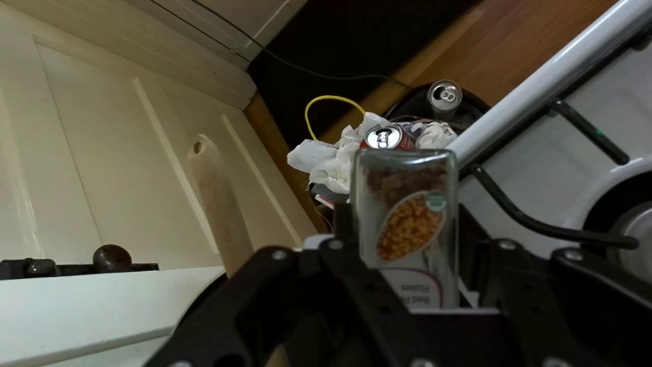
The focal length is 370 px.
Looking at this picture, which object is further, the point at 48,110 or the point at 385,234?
the point at 48,110

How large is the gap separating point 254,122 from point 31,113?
1.045m

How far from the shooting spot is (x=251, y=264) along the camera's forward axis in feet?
0.371

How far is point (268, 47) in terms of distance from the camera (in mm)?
1750

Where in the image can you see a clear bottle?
[407,219]

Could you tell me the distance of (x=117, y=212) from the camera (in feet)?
2.516

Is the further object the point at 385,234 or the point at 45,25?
the point at 45,25

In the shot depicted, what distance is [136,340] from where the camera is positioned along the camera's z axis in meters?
0.467

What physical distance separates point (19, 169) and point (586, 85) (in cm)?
82.4

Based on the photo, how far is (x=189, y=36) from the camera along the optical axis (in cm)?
153.2

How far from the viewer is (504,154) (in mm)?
255

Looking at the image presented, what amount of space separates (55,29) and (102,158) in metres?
0.510

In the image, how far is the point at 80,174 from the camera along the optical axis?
76.4 cm

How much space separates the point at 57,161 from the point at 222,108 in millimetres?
963

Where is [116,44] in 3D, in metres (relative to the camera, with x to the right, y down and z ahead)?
(-0.701, -0.467, 1.237)

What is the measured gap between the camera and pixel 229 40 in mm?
1654

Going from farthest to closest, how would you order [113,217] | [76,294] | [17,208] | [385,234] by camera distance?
[113,217]
[17,208]
[76,294]
[385,234]

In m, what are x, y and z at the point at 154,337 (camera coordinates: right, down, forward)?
(-0.228, 0.200, 0.491)
